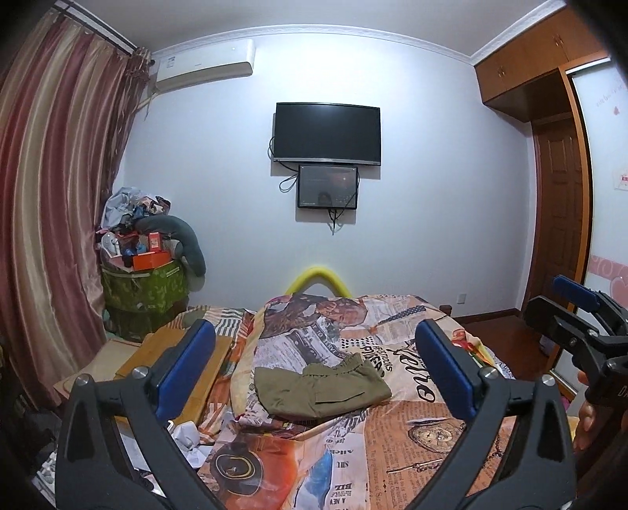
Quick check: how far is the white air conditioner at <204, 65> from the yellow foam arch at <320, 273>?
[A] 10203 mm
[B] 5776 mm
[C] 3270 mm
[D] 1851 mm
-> D
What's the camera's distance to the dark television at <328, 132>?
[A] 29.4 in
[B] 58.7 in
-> B
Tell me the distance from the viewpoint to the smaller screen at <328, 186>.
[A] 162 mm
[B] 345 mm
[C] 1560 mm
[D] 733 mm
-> C
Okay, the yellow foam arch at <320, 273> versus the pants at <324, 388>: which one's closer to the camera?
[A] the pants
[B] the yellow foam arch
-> A
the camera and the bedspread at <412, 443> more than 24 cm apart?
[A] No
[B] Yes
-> B
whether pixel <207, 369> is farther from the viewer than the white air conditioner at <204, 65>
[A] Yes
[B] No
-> B
